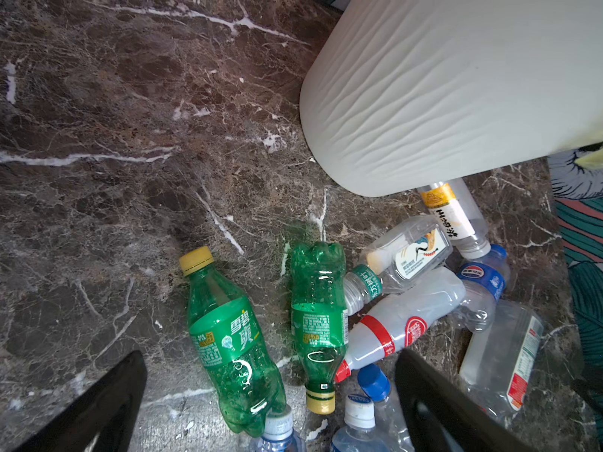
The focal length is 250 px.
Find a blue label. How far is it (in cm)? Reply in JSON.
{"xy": [475, 272], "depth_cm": 37.9}
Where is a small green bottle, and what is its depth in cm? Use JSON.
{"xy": [224, 328], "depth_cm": 21.6}
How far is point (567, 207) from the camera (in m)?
0.616
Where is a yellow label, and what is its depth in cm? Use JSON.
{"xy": [438, 196], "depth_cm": 38.3}
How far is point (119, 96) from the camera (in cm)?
27.5
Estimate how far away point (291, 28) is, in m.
0.379
